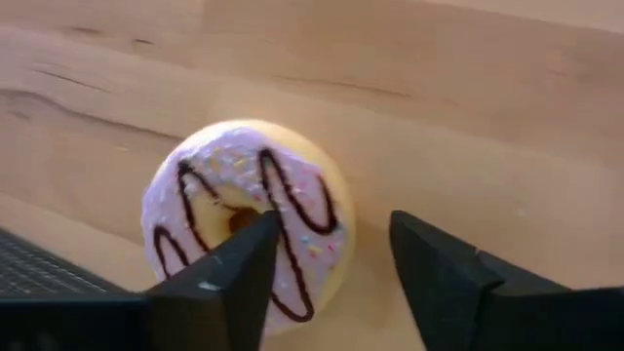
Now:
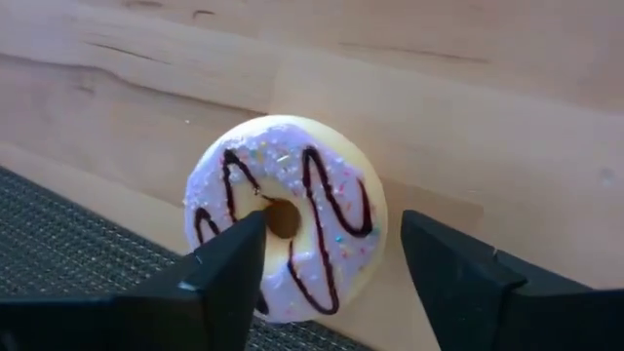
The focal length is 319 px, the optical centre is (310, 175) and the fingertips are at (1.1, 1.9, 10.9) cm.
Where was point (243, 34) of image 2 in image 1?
[180, 64]
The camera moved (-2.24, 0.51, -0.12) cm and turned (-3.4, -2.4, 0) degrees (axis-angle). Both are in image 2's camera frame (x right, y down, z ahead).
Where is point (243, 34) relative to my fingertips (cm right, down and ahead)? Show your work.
Same point in image 1: (180, 64)
Lens distortion: small
With the camera's turn undone = (180, 64) rotated by (3.4, 2.4, 0) degrees = (193, 44)
Shift in x = 193 - 243 = -50 px
Pixels from centre = 193 - 310 = -117 px
Depth = (focal length * move right - pixels from centre * move ahead) / shift = (319 * (-2.24) - (-117) * (-0.12)) / (-50) = (-714.56 - 14.04) / (-50) = -728.6 / (-50) = 14.6 cm
Right of the camera = (x - centre x) * depth / focal length = (243 - 310) * 14.6 / 319 = -3.1 cm
Down from the camera = (y - centre y) * depth / focal length = (34 - 175) * 14.6 / 319 = -6.5 cm
From the fingertips = (right, down, depth) - fingertips = (-3.1, -6.5, 14.6) - (1.1, 1.9, 10.9) = (-4.2, -8.4, 3.7) cm
Between the fingers? no
